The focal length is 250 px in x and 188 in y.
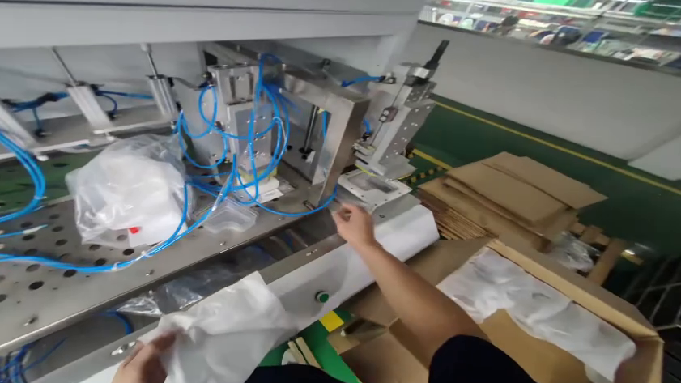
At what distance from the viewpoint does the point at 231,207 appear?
1.912ft

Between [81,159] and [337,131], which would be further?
[81,159]

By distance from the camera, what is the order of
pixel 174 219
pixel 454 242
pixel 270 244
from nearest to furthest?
pixel 174 219 → pixel 454 242 → pixel 270 244

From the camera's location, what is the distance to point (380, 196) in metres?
0.695

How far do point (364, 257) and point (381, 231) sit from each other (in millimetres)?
243

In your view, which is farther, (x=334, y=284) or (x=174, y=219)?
(x=334, y=284)

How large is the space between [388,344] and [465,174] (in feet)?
6.302

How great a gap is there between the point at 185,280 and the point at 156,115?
648 mm

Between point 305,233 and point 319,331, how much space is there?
86.5 centimetres

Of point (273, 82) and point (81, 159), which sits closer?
point (273, 82)

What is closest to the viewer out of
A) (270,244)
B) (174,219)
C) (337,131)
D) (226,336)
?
(226,336)

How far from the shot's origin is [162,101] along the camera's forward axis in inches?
21.67

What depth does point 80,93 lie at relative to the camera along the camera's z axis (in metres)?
0.428

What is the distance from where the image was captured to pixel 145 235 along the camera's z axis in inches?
19.09

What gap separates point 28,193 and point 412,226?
985 millimetres

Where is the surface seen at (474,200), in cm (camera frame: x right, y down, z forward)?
(90.2, 8.5, 197.1)

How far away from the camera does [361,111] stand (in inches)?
16.71

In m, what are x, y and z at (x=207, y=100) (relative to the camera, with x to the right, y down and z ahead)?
(-0.252, -0.230, 0.452)

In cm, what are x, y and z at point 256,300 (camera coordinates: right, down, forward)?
(-12.5, 21.5, 35.4)

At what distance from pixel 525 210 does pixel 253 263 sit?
1883mm

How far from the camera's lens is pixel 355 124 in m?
0.450

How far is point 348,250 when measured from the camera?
2.026 ft

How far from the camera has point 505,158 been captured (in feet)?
8.011
